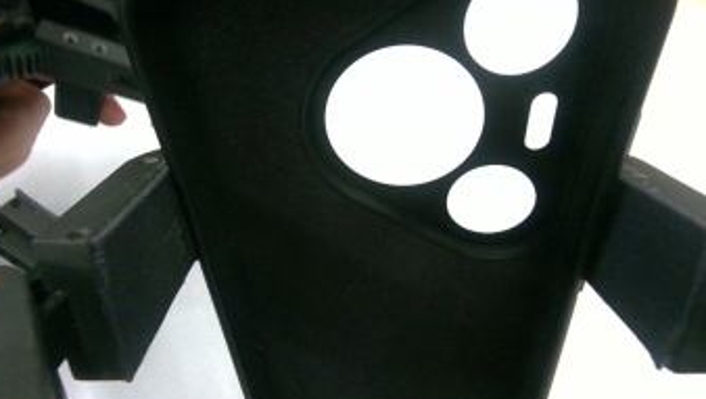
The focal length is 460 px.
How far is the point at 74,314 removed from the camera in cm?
6.5

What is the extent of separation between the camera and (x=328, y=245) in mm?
85

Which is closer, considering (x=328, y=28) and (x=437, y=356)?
(x=328, y=28)

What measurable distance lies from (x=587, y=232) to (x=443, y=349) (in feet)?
0.12

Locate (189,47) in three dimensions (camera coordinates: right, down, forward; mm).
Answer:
(-25, -23, 68)

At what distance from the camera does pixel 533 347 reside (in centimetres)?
9.8

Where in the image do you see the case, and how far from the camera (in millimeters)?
(395, 274), 88 millimeters

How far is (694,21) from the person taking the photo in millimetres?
301

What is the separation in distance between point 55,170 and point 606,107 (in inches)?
14.55

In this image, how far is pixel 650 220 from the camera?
74 millimetres

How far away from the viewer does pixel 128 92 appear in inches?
7.19

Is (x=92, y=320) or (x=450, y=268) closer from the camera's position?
(x=92, y=320)

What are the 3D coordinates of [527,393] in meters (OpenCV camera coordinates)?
(0.039, 0.044, 0.105)

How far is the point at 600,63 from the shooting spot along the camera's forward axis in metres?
0.07

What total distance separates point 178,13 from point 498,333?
84 millimetres

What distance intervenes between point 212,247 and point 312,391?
45 millimetres

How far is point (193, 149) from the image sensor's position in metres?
0.08

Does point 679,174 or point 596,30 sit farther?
point 679,174
